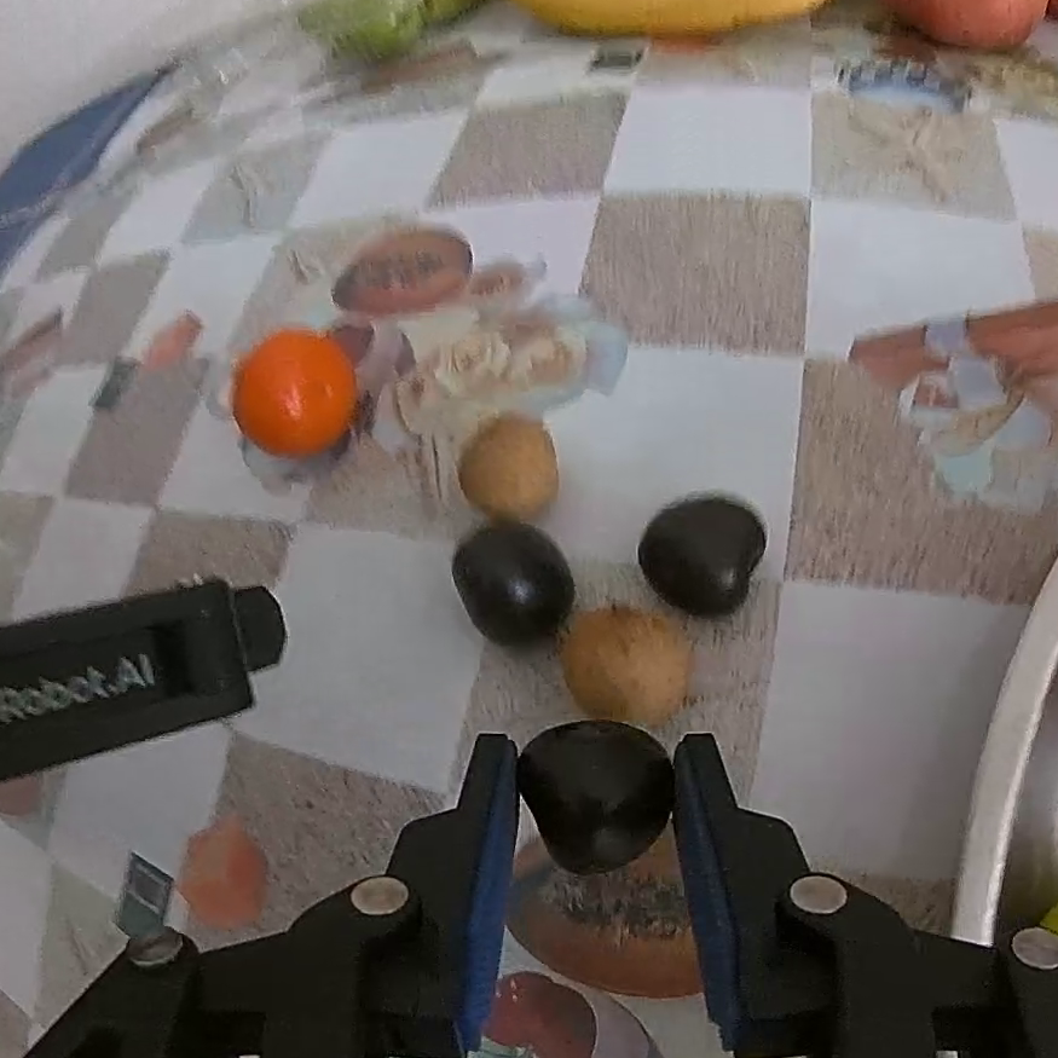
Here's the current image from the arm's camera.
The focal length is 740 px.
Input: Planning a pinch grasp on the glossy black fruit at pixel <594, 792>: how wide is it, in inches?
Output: 1.0
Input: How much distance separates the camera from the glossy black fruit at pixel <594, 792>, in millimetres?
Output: 116
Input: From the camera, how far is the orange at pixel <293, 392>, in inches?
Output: 7.3
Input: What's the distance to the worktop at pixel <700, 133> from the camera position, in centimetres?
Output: 22.1
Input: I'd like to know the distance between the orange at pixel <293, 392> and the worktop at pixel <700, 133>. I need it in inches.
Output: 6.3
